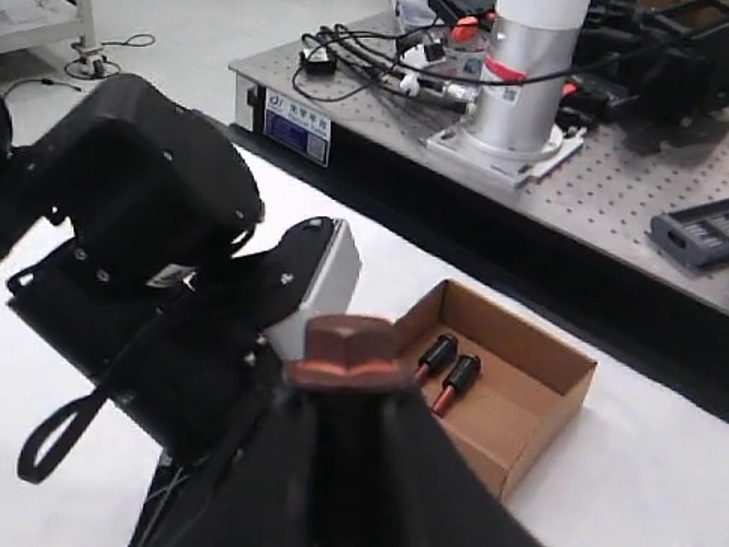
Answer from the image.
What distance separates the spot at (608,544) from the cardboard box at (537,347)? Report lengths in cm. No need to be exact. Tell me briefly.
Straight line: 16 cm.
How far does the cardboard box at (537,347) lie from the point of view of this shot? Report lengths in cm. No need to be exact. Tell me briefly.
Approximately 64 cm.
Does the spot at (453,459) sit beyond the 4.2 cm mark from the camera?
Yes.
in the picture how much farther away the spot at (48,38) is than the spot at (415,44)
Report lengths in cm. No need to be exact. Tell me briefly.
154 cm.
depth of the spot at (608,544)
Report lengths in cm. No need to be exact. Tell me briefly.
Roughly 55 cm from the viewpoint.
Estimate the distance that separates the spot at (48,38) and the spot at (263,398). Report lengths in cm. No need to be exact. Tell me briefly.
Roughly 259 cm.
Which of the spot at (254,364) and the spot at (302,504) is the camera farther from? Answer in a sentence.
The spot at (254,364) is further away.
